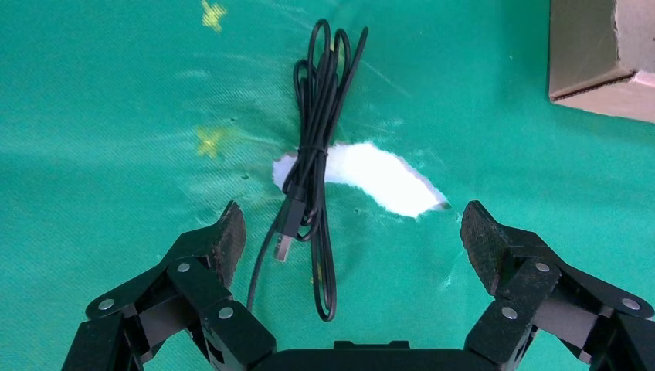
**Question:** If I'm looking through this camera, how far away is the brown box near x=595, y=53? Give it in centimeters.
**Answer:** around 23.1 cm

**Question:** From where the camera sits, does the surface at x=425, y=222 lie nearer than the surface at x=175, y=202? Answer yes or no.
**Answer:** no

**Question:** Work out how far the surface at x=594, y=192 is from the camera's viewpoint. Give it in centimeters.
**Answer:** around 26.7 cm

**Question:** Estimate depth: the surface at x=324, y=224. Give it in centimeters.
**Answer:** around 20.0 cm

